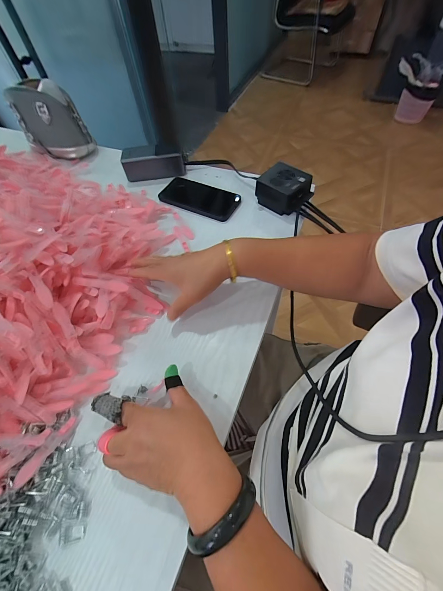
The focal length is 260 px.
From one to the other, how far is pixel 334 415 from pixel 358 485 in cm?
8.0

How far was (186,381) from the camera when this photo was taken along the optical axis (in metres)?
0.34

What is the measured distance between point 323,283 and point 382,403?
0.17 metres

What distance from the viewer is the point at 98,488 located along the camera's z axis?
0.936ft

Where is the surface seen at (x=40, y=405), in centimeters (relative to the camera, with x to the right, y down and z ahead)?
(-21.6, 13.1, 31.4)

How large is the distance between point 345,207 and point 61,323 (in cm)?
182.0

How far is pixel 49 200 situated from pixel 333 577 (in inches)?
22.59

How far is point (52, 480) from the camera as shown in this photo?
0.28 meters

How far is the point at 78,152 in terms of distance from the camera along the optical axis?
2.090 ft

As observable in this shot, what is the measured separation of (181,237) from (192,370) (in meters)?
0.24

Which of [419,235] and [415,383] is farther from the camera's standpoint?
[419,235]

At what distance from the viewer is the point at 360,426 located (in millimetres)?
235

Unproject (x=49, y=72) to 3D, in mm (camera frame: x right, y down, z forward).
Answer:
(-961, -1241, 1473)

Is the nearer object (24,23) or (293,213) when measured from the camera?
(293,213)

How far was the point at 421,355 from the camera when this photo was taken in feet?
0.70

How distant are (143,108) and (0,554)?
168.8 centimetres

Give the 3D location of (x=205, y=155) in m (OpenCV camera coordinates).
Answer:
(-0.127, -1.133, 2.144)

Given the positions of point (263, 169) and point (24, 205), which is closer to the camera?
point (24, 205)

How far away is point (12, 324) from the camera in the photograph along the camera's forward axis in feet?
0.99

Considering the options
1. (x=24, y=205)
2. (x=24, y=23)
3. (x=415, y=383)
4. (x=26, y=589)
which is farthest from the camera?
(x=24, y=23)

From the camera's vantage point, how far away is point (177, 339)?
0.37 meters

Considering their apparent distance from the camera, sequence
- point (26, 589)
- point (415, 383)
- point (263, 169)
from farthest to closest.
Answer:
point (263, 169), point (26, 589), point (415, 383)

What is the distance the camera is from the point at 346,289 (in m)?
0.35
